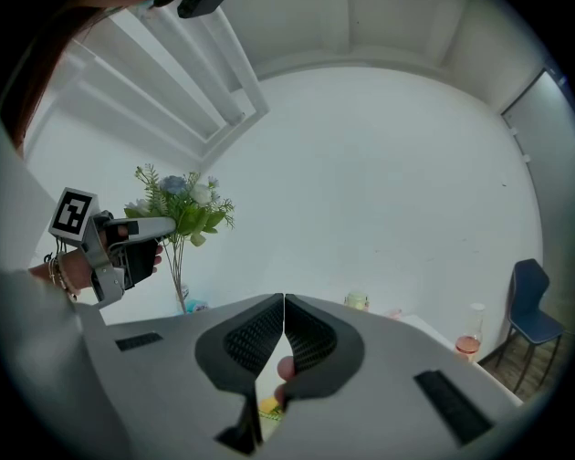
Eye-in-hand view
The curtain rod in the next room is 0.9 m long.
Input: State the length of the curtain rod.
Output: 0.9 m
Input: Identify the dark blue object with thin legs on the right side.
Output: It is a chair.
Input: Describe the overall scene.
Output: A wide-angle view from a hand-held gripper shows a bright room with plain white walls and a beamed ceiling. On the left, a hand works a second gripper with a square black-and-white marker, next to a bunch of flowers and greenery. Some small items and a glass container with pinkish contents sit lower down, and there is a seat by the wall on the right.
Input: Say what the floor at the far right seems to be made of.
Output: It seems to be made of wood or a wood-look material.
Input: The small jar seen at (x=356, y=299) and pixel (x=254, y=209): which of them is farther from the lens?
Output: pixel (x=254, y=209)
